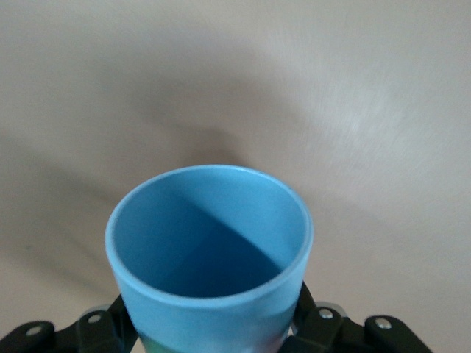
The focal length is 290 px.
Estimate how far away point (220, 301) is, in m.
0.084
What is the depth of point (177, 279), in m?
0.153
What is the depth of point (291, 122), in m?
0.197
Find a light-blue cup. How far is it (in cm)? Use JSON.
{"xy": [208, 243], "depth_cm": 15.5}
